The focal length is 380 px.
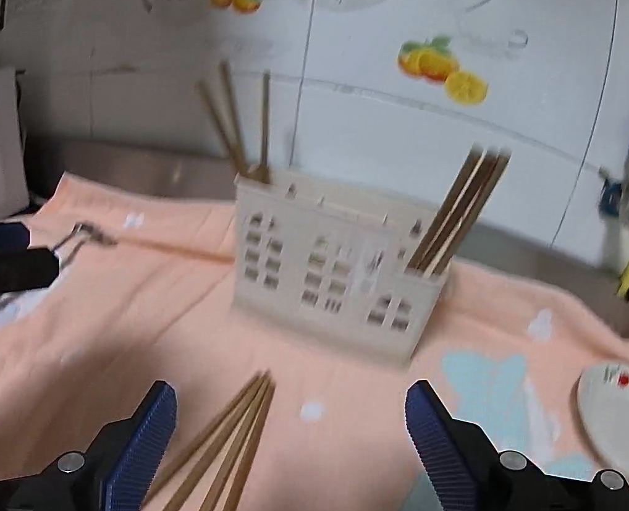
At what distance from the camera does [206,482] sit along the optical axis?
0.721 ft

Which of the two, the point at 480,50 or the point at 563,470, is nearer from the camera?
the point at 563,470

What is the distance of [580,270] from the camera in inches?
14.69

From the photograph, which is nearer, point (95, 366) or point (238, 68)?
point (95, 366)

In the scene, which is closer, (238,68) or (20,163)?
(238,68)

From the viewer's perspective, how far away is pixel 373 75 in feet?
1.223

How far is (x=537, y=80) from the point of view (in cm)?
32.1

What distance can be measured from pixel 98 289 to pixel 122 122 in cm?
25.7

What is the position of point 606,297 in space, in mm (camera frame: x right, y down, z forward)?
(365, 42, 369)

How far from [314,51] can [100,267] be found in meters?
0.348

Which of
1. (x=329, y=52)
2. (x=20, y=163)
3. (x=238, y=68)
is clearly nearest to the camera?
(x=329, y=52)

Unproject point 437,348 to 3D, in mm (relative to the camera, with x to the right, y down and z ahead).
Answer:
(133, 97, 384)

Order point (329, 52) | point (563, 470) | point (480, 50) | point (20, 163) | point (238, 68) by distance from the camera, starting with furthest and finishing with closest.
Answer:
point (20, 163) > point (238, 68) > point (329, 52) > point (480, 50) > point (563, 470)

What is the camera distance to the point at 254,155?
1.479 feet

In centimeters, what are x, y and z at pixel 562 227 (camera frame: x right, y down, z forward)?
(29.4, -3.9, 38.0)

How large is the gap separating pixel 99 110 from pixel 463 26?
498 millimetres

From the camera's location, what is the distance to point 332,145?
42.2 centimetres

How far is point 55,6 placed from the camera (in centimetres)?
40.2

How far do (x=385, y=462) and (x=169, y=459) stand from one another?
0.533ft

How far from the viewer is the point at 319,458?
0.834ft

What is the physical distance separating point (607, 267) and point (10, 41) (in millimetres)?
1008

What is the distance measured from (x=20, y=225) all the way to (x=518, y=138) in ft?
1.450

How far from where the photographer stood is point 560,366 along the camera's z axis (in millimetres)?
372
